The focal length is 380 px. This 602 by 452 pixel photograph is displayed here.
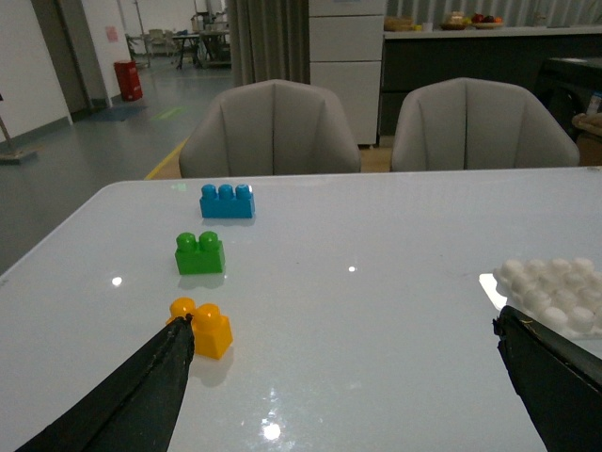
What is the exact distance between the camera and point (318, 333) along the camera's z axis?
17.52 inches

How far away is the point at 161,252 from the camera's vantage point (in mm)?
608

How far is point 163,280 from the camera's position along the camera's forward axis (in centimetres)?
54.5

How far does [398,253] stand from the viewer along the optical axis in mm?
586

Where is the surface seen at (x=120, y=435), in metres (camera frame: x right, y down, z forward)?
(-0.033, 0.037, 0.067)

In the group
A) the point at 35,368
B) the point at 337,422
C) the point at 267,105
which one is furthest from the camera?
the point at 267,105

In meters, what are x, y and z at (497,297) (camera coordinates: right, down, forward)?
(0.254, 0.084, 0.482)

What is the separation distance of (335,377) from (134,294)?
303 mm

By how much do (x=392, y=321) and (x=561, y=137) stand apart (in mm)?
809

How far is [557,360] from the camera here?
0.08m

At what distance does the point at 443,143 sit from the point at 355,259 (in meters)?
0.58

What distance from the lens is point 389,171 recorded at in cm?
96.5

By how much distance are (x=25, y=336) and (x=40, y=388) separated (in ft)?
0.32

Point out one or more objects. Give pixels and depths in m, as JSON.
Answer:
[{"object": "yellow block", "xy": [203, 324], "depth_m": 0.398}]

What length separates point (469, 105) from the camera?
3.218ft

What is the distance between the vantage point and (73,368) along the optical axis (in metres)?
0.41

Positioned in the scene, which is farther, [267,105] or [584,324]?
[267,105]

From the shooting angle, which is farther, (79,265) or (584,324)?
(79,265)
